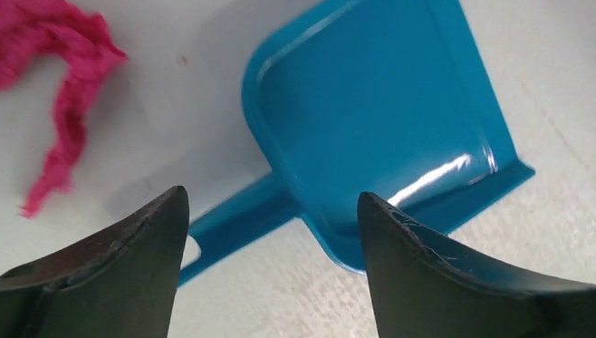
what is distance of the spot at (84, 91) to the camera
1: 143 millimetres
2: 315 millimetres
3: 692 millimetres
1
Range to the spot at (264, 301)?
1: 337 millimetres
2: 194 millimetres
2
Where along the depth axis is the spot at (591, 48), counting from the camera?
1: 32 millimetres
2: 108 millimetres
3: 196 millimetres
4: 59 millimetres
3
